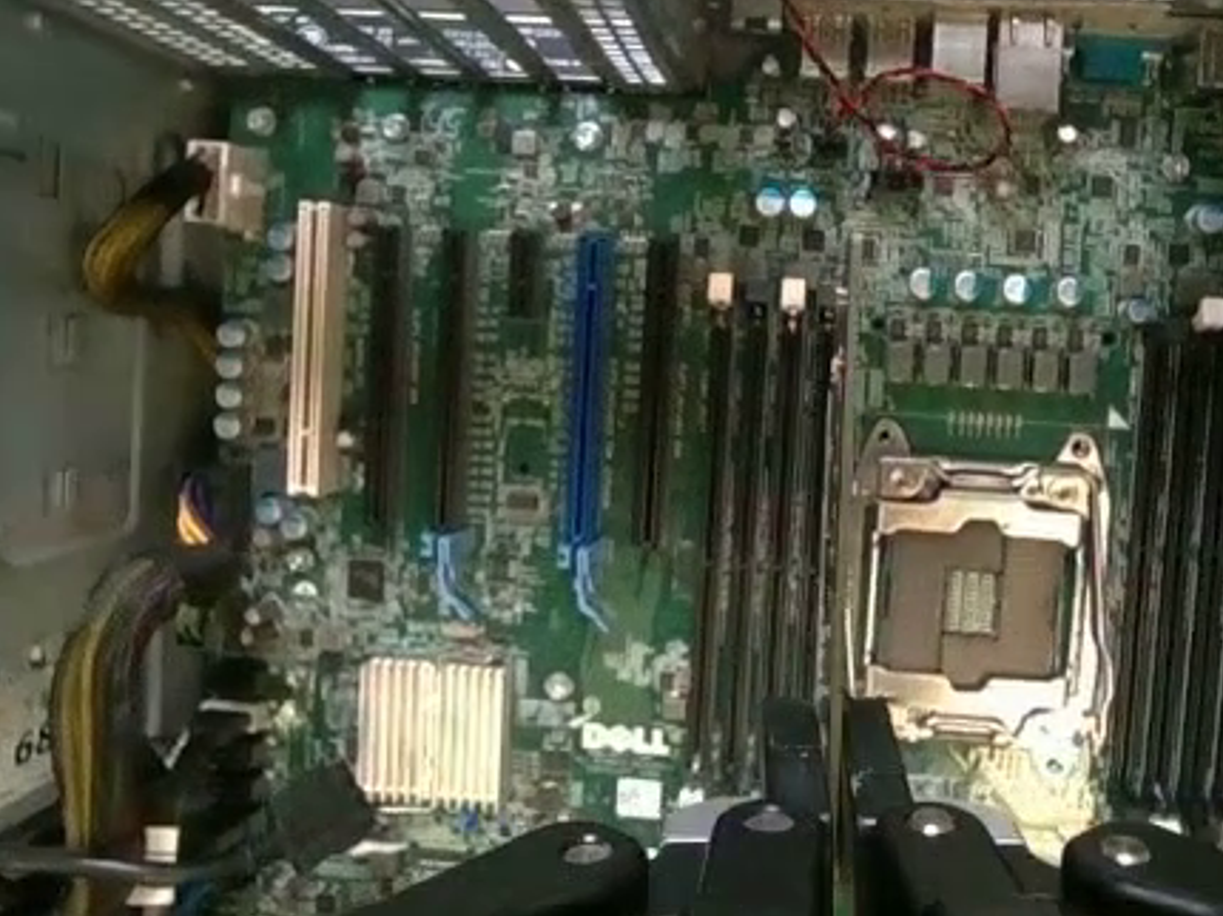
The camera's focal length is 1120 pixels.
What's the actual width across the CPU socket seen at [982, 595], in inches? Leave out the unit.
2.6
